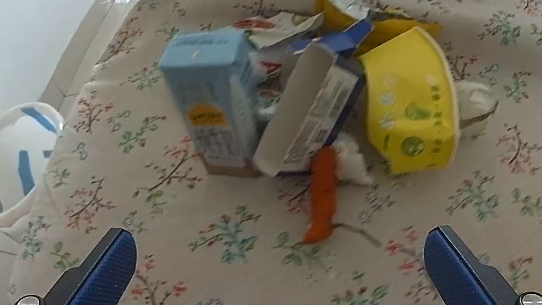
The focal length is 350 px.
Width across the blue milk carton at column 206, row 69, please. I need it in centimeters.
5.2 cm
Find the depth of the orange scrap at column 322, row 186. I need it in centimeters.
24.7 cm
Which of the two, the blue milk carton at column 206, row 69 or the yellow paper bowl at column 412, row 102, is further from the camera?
the yellow paper bowl
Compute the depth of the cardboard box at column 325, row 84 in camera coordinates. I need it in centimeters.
21.9 cm
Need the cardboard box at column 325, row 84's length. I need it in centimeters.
9.1 cm
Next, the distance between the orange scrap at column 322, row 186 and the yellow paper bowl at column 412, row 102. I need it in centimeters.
9.1 cm
